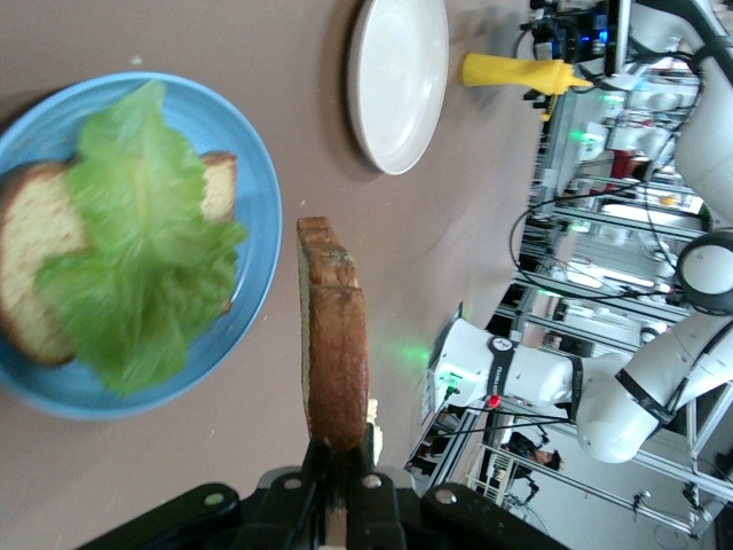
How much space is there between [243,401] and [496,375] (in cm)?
64.3

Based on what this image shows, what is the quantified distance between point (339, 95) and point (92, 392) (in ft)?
1.03

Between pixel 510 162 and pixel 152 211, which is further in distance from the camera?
pixel 510 162

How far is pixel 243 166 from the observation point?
12.36 inches

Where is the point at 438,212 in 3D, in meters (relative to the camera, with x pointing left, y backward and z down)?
(-0.111, -0.727, -0.110)

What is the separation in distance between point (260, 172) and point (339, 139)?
0.14 meters

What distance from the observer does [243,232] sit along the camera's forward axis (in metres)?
0.28

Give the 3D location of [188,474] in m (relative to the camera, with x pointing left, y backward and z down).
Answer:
(0.153, -0.370, 0.164)

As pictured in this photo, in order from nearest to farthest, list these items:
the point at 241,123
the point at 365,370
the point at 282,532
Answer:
the point at 282,532, the point at 365,370, the point at 241,123

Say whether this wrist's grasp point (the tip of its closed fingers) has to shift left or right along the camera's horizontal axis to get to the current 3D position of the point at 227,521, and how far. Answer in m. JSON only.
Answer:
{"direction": "left", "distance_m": 0.024}

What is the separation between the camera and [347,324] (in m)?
0.14

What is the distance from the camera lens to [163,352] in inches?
10.54

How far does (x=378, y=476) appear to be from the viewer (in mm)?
121

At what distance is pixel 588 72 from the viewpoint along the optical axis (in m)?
0.62

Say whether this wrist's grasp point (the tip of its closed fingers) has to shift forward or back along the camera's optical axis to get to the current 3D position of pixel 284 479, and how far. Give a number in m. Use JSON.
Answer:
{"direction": "back", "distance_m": 0.045}

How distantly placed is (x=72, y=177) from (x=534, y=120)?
1.22m

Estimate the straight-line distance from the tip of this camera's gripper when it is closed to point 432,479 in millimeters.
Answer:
1570

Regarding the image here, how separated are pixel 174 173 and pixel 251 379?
232 millimetres

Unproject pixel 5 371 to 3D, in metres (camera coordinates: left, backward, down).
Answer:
(0.170, -0.205, 0.043)

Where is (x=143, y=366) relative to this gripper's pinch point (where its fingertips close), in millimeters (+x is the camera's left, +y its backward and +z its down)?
(122, -94, -12)

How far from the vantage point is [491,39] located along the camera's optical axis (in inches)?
28.80

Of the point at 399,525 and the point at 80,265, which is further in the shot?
the point at 80,265

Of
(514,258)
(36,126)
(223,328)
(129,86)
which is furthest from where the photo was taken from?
(514,258)

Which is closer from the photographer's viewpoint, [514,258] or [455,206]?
[455,206]

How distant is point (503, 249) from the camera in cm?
131.3

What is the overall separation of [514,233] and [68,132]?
1.32m

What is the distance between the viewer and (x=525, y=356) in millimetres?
924
